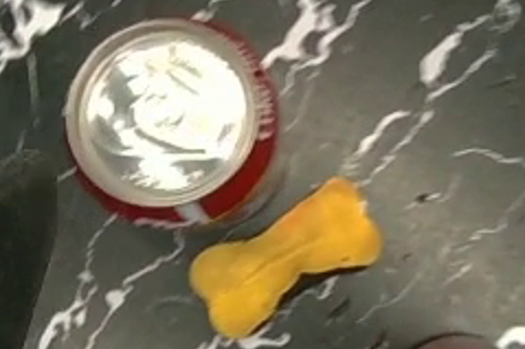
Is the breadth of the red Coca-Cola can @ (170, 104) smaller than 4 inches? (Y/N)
Y
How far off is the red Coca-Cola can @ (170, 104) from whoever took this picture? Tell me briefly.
I'd estimate 9.8 inches.
